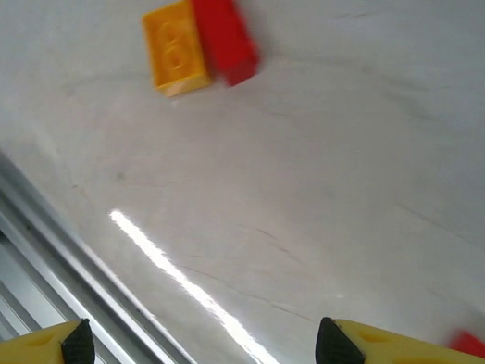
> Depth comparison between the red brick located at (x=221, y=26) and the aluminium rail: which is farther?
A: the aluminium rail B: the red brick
A: the aluminium rail
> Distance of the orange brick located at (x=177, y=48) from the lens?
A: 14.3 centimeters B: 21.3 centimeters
B: 21.3 centimeters
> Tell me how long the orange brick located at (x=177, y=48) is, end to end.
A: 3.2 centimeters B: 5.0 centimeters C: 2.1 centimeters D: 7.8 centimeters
B: 5.0 centimeters
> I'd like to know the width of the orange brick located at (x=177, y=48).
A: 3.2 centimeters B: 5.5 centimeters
A: 3.2 centimeters
